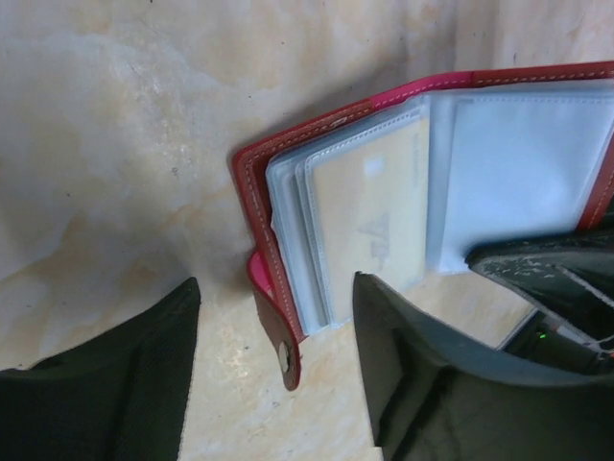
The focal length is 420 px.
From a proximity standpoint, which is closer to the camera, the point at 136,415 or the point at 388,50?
the point at 136,415

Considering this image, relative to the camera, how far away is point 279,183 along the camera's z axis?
14.7cm

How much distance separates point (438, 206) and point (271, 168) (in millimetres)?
87

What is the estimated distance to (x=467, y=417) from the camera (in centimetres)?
6.4

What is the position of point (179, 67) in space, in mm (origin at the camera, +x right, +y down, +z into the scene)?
(-38, -48, 120)

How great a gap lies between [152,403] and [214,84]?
0.094 m

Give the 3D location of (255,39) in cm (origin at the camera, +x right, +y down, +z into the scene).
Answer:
(-1.7, -6.2, 13.3)

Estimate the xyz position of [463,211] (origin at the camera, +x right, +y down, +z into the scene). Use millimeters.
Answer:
(70, -8, 191)

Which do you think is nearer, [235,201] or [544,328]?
[235,201]

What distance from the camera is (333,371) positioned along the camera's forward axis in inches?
9.47

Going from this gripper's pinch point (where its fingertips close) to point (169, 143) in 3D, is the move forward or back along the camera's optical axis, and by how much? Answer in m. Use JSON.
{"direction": "back", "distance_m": 0.023}

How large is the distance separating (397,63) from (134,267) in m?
0.138

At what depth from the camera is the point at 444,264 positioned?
0.212 meters

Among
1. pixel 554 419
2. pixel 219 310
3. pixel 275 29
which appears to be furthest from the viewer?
pixel 219 310

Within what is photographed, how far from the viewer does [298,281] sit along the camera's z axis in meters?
0.175

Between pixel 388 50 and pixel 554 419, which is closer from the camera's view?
pixel 554 419

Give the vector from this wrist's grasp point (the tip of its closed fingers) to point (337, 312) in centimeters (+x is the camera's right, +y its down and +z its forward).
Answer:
(2.3, 1.8, 4.1)

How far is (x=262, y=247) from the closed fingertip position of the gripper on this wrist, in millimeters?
21

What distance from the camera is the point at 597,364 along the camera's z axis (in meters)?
0.442

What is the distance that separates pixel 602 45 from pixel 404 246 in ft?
0.937

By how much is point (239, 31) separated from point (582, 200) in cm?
15.5

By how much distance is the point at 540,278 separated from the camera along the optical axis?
20.7 cm

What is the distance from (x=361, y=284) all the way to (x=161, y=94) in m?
0.090

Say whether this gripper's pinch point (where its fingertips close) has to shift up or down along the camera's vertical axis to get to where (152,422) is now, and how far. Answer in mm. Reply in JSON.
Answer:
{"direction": "down", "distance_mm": 21}

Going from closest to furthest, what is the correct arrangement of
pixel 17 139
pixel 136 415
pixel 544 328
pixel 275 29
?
pixel 136 415 → pixel 17 139 → pixel 275 29 → pixel 544 328

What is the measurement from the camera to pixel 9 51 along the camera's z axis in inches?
3.58

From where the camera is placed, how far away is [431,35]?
19.3 cm
